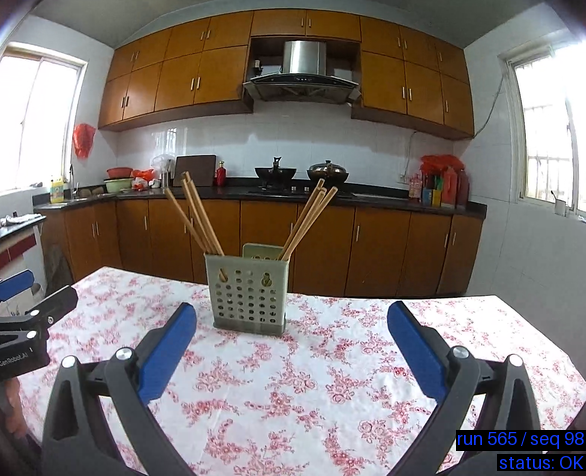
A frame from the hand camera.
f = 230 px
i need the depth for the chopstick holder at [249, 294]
0.35 m.
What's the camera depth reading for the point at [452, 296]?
1.62 m.
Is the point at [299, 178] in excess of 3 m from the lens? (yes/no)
No.
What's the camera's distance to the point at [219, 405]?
0.22 m.
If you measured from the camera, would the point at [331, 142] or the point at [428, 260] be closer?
The point at [428, 260].
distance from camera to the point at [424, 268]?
1.53 m.
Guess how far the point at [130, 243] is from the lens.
1.56 m.
